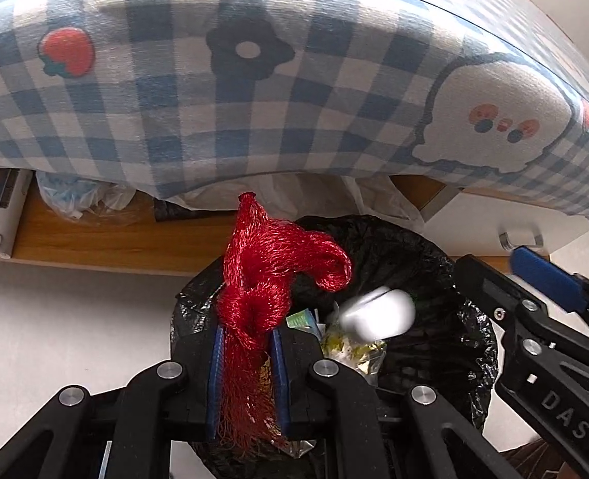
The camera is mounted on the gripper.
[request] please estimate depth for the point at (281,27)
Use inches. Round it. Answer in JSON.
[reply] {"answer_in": 3}
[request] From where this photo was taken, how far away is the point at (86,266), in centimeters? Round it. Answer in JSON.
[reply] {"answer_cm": 31}
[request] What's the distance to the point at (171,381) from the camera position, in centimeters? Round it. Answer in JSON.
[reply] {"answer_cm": 7}
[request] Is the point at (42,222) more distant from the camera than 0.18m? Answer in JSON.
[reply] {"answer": true}
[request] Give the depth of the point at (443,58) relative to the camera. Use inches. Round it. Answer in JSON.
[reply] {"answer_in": 4}
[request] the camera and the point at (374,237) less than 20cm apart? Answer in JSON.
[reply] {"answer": false}
